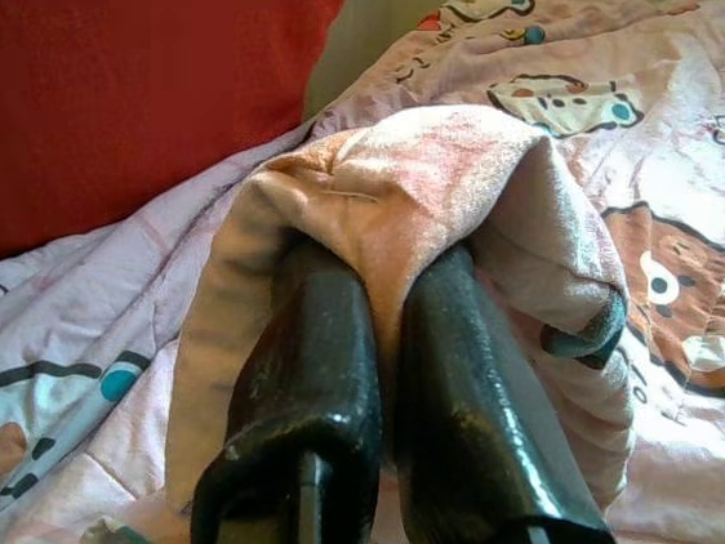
Query: I need to know which is nearer the camera, the point at (294, 116) or the point at (115, 224).
Result: point at (115, 224)
Query: If I drew a straight line from the point at (409, 170) to the point at (417, 116), how long would it be, in centimetres? Round it. Leave out the unit.
Result: 2
Query: How far from the camera would you say the point at (409, 170) is, in centimetres? Round it. Leave out the unit.
Result: 8
Query: Distance of the point at (625, 212) from the lens, in centimetres? Round it. Leave out the unit.
Result: 57
Query: Give the depth of the point at (417, 116) relative to the camera. (in centimetres) Round it. Leave out the unit.
Result: 10
Query: What's the straight distance from the point at (499, 146) over to the point at (205, 344), in centimetres? Round it. Leave out the unit.
Result: 7
Query: Camera-to-point at (205, 344) range, in centimetres? Round it. Leave out the unit.
Result: 11
